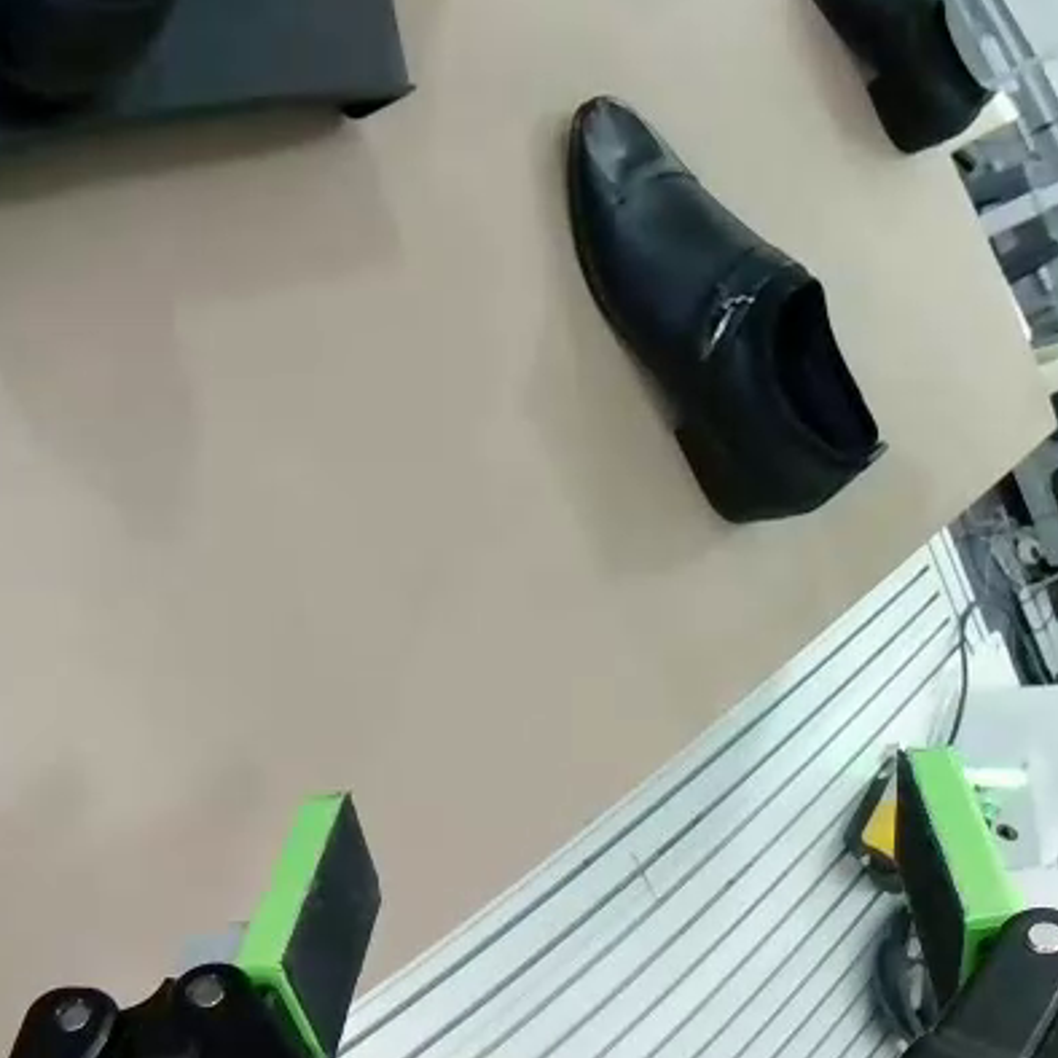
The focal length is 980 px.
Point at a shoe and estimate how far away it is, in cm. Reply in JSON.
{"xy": [712, 310], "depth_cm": 51.5}
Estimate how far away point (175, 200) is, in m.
0.396
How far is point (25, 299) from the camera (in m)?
0.344
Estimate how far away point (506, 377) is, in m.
0.496
